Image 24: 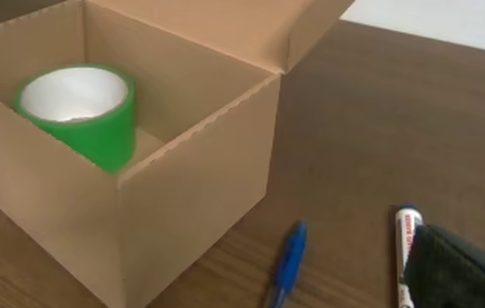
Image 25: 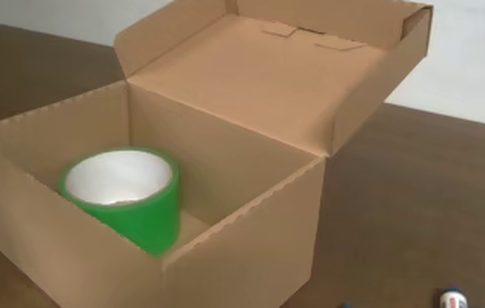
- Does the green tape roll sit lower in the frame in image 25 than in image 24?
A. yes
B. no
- A.
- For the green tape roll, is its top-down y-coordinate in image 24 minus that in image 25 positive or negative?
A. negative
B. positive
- A.
